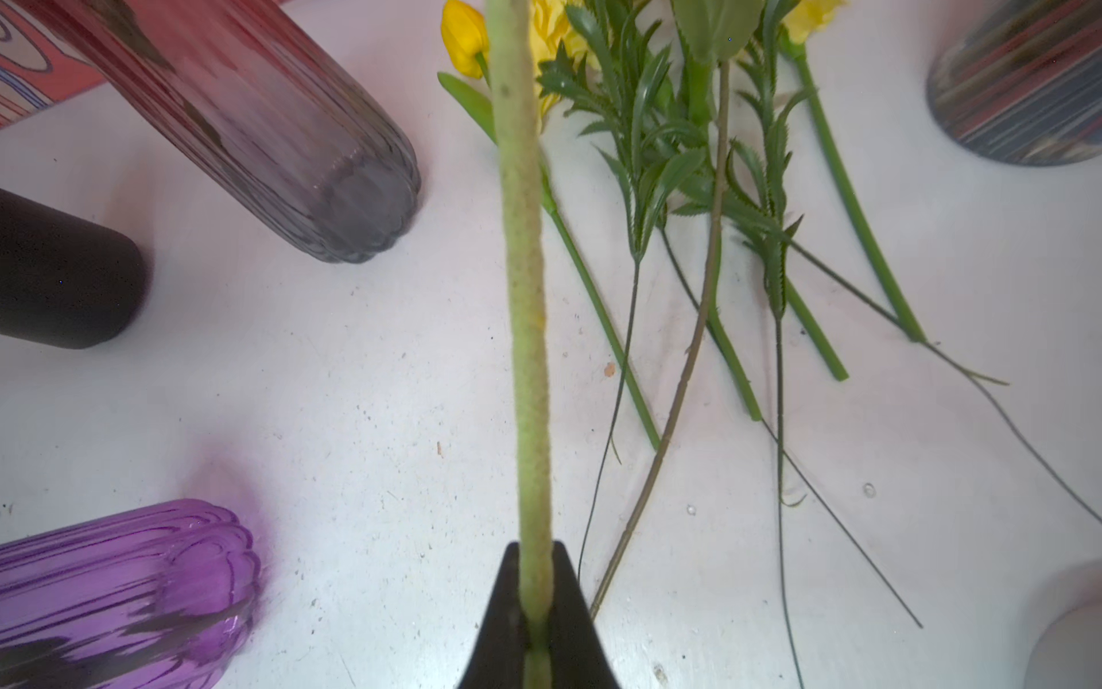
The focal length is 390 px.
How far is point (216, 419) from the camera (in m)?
0.283
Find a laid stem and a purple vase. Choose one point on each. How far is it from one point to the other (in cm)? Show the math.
Laid stem: pixel (798, 55), depth ≈ 22.4 cm
Purple vase: pixel (128, 594), depth ≈ 19.1 cm
Offset in the image plane ≈ 44.7 cm
Depth offset = 22.4 - 19.1 = 3.3 cm
Total distance = sqrt(offset in the image plane^2 + depth offset^2) = sqrt(44.7^2 + 3.3^2) = 44.8 cm
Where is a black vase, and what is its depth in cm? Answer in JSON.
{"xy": [74, 271], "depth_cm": 28.9}
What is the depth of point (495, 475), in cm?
22.2
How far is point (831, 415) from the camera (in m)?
0.187
